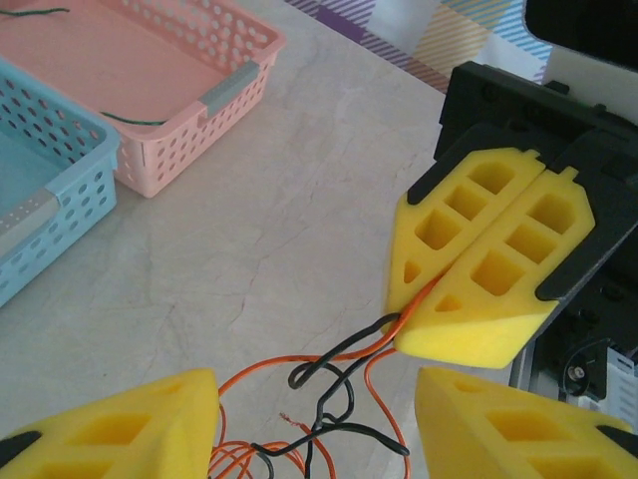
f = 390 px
Which lies at a shorter distance from the camera: point (170, 115) or point (51, 439)? Format: JSON Answer: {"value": "point (51, 439)"}
Point (525, 398) to point (51, 439), how far, in centimetres? Format: JSON Answer: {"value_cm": 8.2}
What is the true 3D distance from point (109, 216) to point (560, 151), in centimetres? Format: JSON Answer: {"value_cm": 32.4}
I want to know how far point (109, 216) is from the camera. Measure in centimetres. Format: JSON Answer: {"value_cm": 32.8}
Find the distance between point (474, 89) and the camera. Measure in centimetres. Format: JSON Answer: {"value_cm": 13.9}
What's the range from the camera to point (542, 93), in centimetres? Format: JSON Answer: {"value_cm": 12.8}
